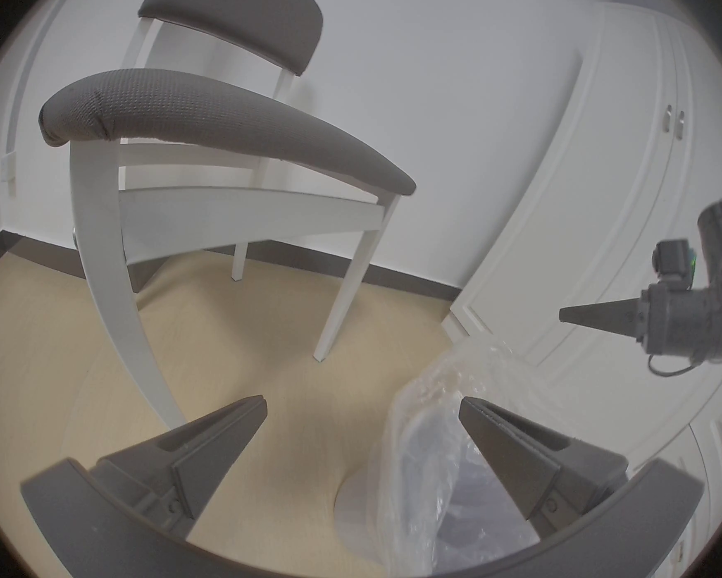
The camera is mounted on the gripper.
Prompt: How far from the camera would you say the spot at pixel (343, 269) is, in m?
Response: Around 0.857 meters

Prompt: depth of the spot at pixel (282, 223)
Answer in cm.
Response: Around 16.1 centimeters

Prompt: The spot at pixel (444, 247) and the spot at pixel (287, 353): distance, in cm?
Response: Around 76.9 centimeters

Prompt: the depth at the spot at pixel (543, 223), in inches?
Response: Around 20.7 inches

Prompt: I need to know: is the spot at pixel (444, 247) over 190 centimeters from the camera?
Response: Nope

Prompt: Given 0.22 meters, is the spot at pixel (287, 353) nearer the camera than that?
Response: Nope

